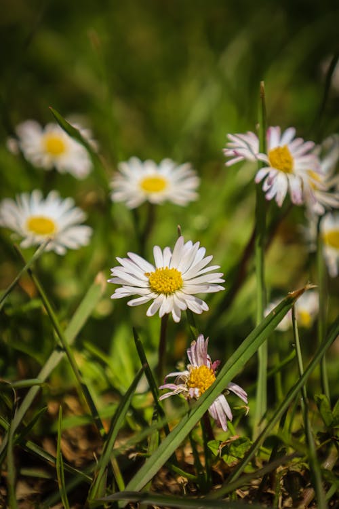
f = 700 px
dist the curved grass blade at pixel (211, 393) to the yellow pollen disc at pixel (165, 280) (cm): 2
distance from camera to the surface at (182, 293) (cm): 14
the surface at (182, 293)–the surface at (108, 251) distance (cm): 6
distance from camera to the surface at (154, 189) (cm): 19
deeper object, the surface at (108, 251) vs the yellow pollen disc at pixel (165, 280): surface at (108, 251)
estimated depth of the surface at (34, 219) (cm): 18
